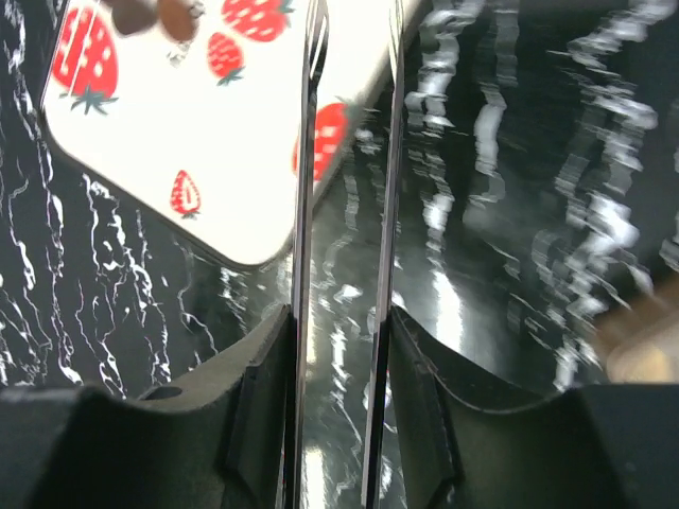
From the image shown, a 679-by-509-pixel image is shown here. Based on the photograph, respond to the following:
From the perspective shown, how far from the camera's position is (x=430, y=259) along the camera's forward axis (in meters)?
0.34

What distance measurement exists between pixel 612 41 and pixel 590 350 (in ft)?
0.74

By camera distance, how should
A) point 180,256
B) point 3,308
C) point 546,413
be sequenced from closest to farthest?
point 546,413, point 180,256, point 3,308

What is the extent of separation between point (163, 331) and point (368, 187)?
0.26 metres

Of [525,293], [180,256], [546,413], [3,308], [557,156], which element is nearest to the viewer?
[546,413]

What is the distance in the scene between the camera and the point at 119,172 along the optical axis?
0.38 meters

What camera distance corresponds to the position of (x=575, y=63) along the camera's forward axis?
0.28 meters

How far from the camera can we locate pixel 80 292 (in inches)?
17.01

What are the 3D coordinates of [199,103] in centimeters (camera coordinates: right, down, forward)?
(-12.1, -13.1, 34.9)

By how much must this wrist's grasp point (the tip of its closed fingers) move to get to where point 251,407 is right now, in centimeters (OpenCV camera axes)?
(-1.5, 0.8, -7.2)

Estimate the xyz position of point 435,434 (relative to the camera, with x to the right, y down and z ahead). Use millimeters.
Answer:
(15, 29, 67)

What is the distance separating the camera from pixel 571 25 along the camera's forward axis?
279 mm

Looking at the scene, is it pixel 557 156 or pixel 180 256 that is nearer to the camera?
pixel 557 156

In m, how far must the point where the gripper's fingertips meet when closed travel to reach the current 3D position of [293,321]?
0.02

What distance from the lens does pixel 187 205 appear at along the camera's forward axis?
1.221ft

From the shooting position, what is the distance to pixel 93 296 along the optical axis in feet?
1.41

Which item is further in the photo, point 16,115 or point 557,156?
point 16,115

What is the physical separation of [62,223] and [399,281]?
343 millimetres

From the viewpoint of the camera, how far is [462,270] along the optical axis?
33.5 centimetres

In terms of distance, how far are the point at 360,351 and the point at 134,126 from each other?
285 millimetres

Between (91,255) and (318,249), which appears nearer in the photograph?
(318,249)

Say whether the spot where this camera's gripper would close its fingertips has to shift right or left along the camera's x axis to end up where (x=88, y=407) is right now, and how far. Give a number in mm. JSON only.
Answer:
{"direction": "left", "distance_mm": 19}

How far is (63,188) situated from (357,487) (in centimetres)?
41.6

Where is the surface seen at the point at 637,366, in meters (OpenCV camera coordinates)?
(0.218, 0.080, 0.305)

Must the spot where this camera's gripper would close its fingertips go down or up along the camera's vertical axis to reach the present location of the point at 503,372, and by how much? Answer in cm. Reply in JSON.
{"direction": "down", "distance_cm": 7.6}

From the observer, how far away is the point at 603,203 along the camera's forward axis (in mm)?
300

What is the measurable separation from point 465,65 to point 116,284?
1.245ft
